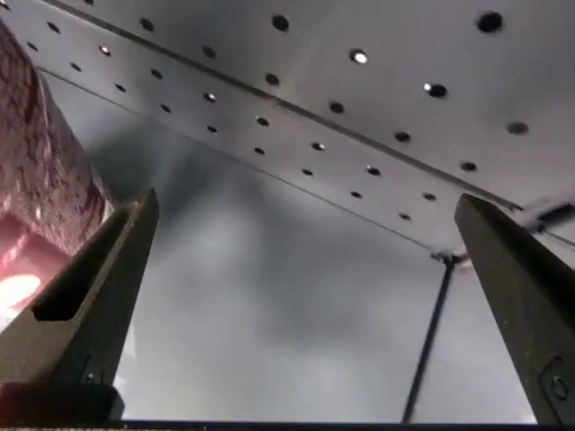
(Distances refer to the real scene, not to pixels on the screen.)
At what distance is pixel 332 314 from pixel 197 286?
0.227 ft

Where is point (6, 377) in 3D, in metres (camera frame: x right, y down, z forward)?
(-0.046, 0.027, 0.063)

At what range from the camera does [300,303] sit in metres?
0.20

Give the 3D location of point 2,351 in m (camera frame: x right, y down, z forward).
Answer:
(-0.050, 0.024, 0.067)

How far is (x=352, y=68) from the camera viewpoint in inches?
5.29

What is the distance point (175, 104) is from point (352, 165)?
94mm

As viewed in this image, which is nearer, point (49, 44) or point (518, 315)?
point (518, 315)

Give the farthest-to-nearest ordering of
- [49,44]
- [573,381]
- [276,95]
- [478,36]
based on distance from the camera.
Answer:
[49,44] → [276,95] → [478,36] → [573,381]

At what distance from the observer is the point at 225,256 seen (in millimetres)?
201

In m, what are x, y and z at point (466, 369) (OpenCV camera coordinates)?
(0.090, 0.078, 0.197)

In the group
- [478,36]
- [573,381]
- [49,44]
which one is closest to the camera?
[573,381]

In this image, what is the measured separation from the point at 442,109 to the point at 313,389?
0.443 feet

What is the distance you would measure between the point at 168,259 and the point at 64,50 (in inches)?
4.71

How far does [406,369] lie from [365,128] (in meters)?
0.12

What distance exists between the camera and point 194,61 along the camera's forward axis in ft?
0.54

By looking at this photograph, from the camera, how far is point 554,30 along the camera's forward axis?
3.83 inches

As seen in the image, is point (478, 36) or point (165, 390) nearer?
point (478, 36)

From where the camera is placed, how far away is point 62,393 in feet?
0.20

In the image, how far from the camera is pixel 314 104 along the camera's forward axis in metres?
0.16

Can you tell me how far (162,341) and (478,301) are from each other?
165mm

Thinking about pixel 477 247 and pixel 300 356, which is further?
pixel 300 356

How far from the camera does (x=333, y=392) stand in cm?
18.5

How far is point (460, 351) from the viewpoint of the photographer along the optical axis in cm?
20.0
